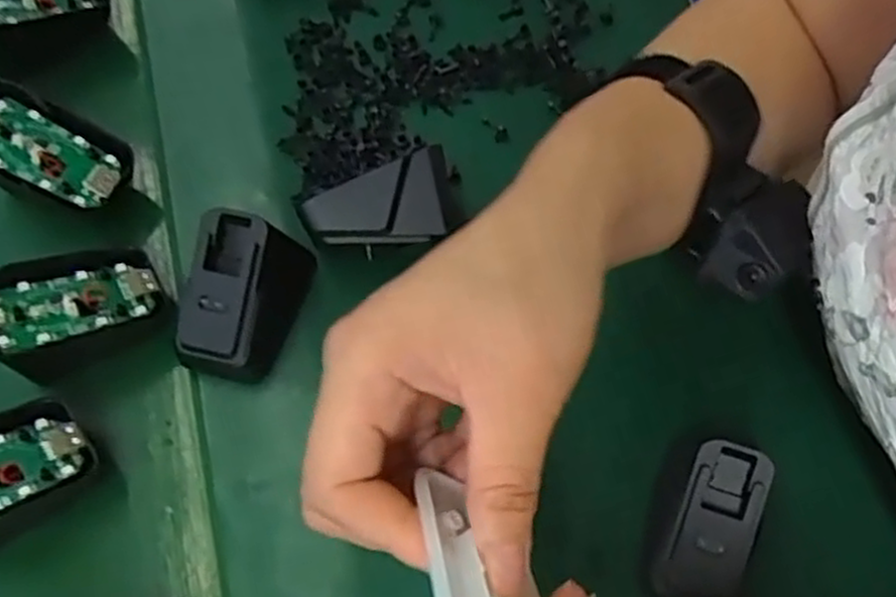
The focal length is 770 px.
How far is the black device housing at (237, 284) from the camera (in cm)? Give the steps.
Opposite edges: (264, 219), (222, 377)
Actual span ≈ 7.0 cm
Span in pixels = sqrt((264 - 222)^2 + (377 - 219)^2) = 163 px
Depth = focal length * actual span / span in pixels = 770 * 7.0 / 163 = 33.1 cm
